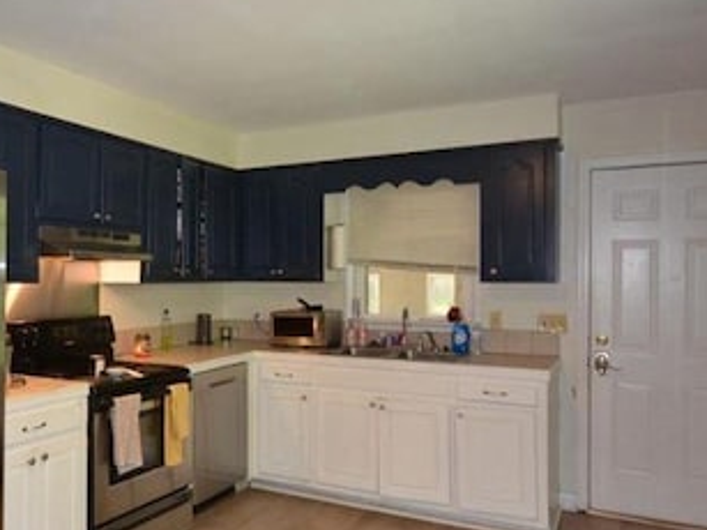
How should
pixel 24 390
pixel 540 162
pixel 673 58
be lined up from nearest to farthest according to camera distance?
1. pixel 24 390
2. pixel 673 58
3. pixel 540 162

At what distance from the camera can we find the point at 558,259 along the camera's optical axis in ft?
13.4

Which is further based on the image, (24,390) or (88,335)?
(88,335)

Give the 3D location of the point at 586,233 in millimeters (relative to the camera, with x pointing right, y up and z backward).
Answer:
(1329, 177, -4189)

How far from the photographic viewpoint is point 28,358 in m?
3.08

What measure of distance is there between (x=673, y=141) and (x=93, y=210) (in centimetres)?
321

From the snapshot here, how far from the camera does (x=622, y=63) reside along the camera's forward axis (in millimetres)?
3428

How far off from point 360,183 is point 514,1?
1.95m

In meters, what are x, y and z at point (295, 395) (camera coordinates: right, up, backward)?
(-0.38, -0.81, -4.11)

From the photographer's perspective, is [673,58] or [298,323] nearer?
[673,58]

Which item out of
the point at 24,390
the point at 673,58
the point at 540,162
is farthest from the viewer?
the point at 540,162

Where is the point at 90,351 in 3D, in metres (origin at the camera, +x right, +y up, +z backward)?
(-1.43, -0.47, -3.42)

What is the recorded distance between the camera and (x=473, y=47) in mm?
3089

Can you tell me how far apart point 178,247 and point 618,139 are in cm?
267

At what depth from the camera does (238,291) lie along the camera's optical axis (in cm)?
496

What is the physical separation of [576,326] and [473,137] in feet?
4.18

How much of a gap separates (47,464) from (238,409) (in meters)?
1.58

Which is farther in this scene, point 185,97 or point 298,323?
point 298,323

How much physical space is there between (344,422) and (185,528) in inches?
43.6

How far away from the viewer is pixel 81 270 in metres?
3.66

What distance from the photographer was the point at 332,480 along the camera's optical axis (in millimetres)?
4004

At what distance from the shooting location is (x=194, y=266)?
13.8ft

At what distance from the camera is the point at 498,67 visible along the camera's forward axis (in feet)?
11.2
